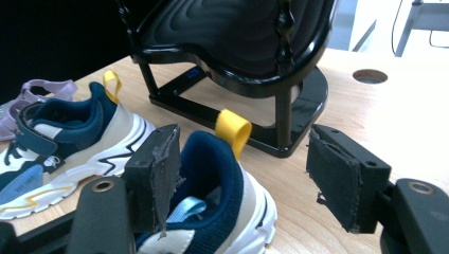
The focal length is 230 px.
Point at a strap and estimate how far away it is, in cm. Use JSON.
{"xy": [233, 126], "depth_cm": 15.6}
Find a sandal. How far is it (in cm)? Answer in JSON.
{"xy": [61, 90], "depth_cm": 37.3}
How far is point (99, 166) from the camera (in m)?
0.274
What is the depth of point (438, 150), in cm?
24.5
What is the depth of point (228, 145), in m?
0.156
